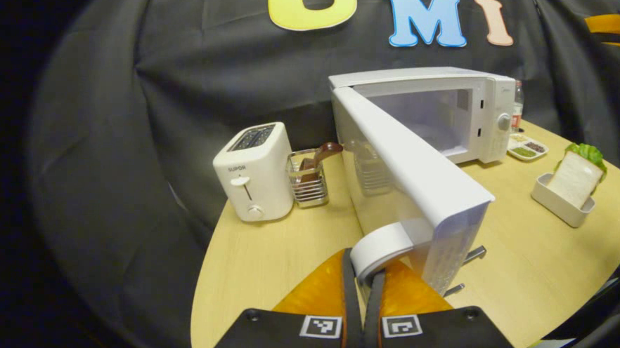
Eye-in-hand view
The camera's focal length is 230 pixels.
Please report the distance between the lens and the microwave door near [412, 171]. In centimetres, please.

Around 11.7 cm

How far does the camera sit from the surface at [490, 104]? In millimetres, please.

Around 384 mm

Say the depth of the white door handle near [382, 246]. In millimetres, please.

Around 122 mm

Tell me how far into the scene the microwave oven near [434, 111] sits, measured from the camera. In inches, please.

Around 23.3 in

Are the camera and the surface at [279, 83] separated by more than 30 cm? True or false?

True

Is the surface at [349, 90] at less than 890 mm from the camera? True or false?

True

